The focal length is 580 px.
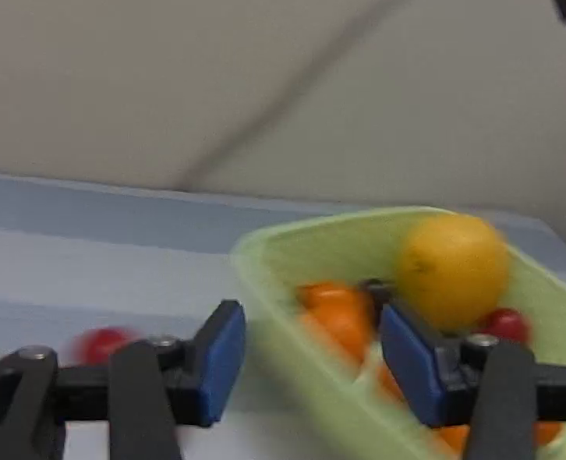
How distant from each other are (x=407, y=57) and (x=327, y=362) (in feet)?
0.86

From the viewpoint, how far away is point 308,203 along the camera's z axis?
1.432 ft

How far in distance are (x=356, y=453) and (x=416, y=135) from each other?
0.920 ft

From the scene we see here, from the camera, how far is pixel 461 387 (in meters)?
0.10

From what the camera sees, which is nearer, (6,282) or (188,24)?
(6,282)

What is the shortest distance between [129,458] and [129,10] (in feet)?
0.99

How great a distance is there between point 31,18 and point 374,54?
0.23 meters

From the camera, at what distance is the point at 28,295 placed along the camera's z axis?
0.857ft

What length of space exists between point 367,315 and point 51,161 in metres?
0.23

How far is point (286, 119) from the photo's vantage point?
394 mm

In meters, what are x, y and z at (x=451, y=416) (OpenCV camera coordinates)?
(0.030, 0.035, 0.100)

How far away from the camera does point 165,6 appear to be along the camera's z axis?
32.2cm

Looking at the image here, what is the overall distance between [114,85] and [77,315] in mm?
154

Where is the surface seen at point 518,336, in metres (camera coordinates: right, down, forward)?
(0.126, 0.060, 0.293)

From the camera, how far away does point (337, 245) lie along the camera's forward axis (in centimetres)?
30.2

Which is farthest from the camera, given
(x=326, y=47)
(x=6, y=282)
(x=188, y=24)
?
(x=326, y=47)

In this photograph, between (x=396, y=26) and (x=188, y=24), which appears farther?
(x=396, y=26)

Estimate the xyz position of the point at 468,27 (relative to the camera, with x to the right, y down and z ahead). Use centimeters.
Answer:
(13.6, -14.7, 39.0)

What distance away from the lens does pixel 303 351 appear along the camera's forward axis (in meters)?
0.21

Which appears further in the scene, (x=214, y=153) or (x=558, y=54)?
(x=558, y=54)

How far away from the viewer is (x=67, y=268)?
0.29m

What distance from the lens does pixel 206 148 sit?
390 mm

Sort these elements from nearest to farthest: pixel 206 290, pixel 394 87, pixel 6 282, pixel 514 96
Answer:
pixel 6 282 < pixel 206 290 < pixel 394 87 < pixel 514 96
